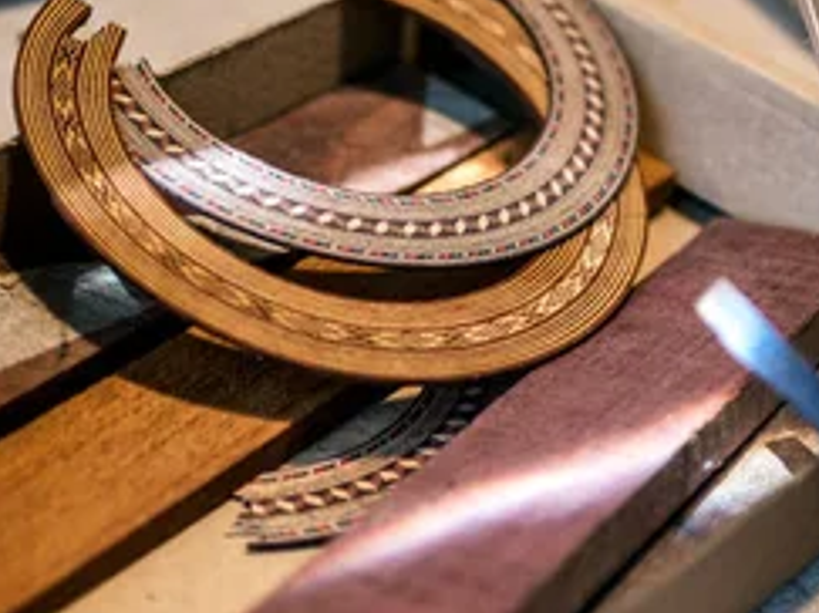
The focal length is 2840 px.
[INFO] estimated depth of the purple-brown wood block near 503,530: 20.0 inches
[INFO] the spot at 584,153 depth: 23.3 inches
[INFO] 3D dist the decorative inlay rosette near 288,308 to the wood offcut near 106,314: 1.5 inches
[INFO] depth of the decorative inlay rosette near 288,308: 21.5 inches
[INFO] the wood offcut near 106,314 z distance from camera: 22.0 inches
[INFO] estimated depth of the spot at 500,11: 24.4 inches
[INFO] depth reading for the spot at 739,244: 23.2 inches
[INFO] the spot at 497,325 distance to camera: 22.0 inches
